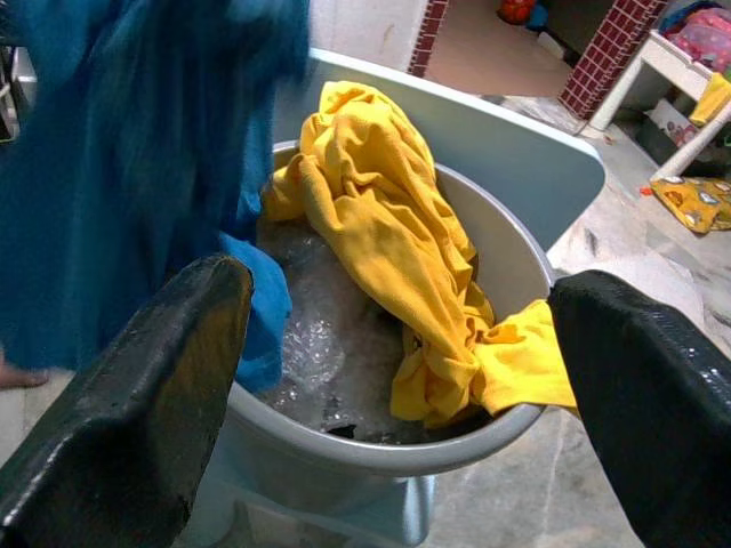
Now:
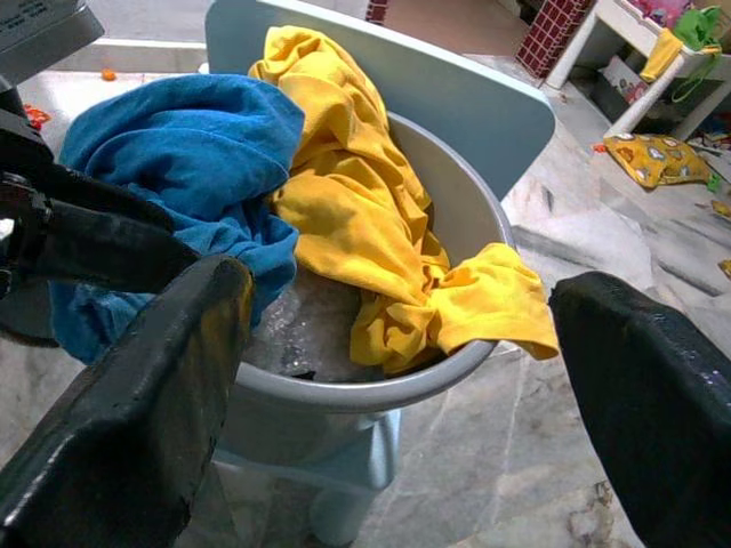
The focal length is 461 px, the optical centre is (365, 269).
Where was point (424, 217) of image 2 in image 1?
[469, 269]
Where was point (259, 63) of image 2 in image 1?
[314, 116]
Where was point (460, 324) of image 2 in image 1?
[507, 385]
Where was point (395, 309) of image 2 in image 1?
[437, 364]
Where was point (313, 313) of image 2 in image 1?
[357, 365]
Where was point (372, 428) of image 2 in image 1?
[407, 482]
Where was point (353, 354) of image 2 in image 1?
[394, 408]
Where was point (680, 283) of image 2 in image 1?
out of view
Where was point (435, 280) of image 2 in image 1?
[479, 333]
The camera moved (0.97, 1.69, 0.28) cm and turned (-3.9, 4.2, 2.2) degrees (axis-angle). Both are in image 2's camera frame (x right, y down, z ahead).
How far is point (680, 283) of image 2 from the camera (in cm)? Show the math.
Match in image 1: out of view, so can't triangulate
Estimated depth: about 143.4 cm
